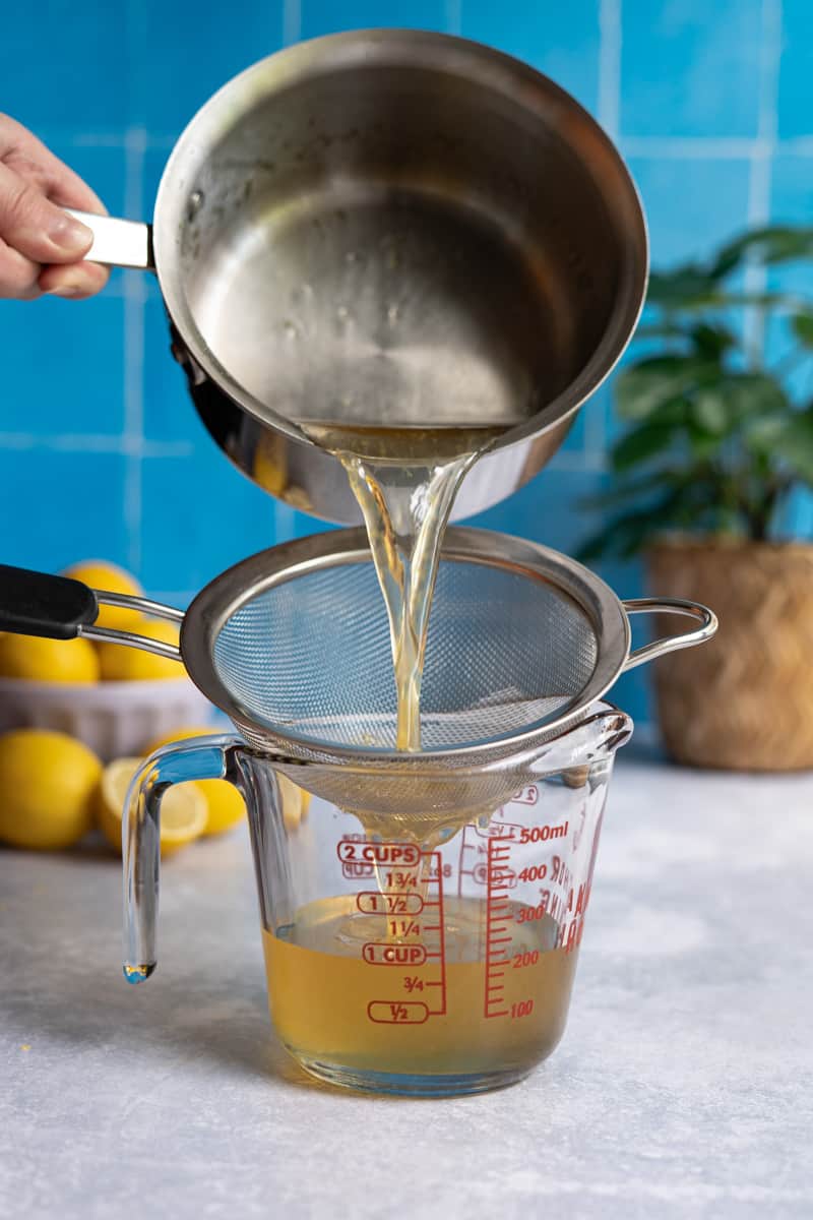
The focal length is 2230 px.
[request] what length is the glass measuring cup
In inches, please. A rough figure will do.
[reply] 6
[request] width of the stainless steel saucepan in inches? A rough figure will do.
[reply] 7
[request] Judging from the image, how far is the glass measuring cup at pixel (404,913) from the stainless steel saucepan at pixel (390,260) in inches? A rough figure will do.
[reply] 10
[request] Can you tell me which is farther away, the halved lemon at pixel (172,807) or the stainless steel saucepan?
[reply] halved lemon
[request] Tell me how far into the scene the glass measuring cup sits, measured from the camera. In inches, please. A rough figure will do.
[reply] 27
